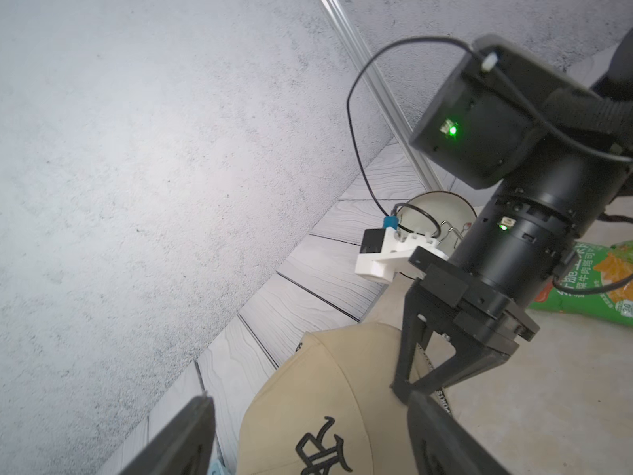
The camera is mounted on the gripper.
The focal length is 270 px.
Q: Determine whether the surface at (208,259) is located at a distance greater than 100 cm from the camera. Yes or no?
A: No.
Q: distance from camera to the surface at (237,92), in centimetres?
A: 58.0 cm.
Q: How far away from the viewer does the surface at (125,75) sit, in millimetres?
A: 477 mm.
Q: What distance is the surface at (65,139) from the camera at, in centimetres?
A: 44.2 cm.
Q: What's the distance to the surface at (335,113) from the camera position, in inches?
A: 27.6 in.
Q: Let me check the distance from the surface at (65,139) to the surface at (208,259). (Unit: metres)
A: 0.309 m.
